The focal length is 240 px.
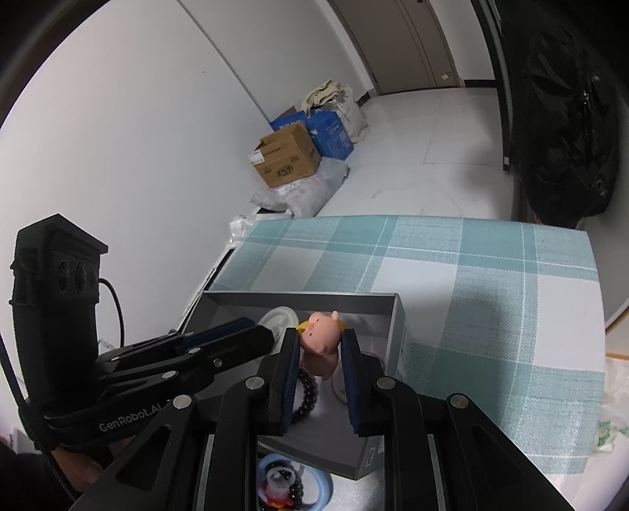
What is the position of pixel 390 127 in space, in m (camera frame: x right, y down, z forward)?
(0.446, -0.937, 1.312)

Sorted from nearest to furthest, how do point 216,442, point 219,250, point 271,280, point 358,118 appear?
point 216,442
point 271,280
point 219,250
point 358,118

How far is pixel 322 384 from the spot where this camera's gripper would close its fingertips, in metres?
0.06

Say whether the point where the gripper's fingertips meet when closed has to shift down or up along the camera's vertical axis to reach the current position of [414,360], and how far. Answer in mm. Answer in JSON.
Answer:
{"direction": "down", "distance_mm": 25}

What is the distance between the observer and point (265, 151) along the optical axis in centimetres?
96.5

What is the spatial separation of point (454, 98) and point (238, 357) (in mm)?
2073

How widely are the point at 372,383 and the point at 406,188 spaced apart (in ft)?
3.20

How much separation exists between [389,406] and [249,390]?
46mm

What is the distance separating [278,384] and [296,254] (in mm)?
213

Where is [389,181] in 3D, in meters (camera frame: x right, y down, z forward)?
(0.299, -0.402, 0.982)

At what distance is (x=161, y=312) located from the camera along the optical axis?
2.805 feet

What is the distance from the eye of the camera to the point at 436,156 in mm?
945

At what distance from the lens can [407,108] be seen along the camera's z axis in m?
1.41

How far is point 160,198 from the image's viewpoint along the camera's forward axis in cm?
77.8

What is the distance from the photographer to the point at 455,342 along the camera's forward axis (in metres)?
0.15

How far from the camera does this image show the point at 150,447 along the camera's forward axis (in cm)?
4.1

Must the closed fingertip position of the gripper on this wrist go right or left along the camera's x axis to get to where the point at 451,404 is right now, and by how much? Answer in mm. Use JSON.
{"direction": "right", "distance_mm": 41}

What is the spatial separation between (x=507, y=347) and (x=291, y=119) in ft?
4.20

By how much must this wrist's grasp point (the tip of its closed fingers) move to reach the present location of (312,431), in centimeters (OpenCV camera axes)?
(-0.7, 7.8, 1.9)

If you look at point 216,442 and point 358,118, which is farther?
point 358,118

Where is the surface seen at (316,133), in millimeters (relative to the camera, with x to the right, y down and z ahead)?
(-24, -684, 1044)

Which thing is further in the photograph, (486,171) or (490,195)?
(486,171)

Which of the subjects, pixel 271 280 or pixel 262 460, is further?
pixel 271 280

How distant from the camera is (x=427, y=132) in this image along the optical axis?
1106 mm

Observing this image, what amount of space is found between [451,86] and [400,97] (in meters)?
0.50

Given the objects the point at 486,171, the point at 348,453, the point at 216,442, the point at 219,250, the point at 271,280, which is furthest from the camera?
the point at 219,250

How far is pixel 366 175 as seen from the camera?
107.5 centimetres
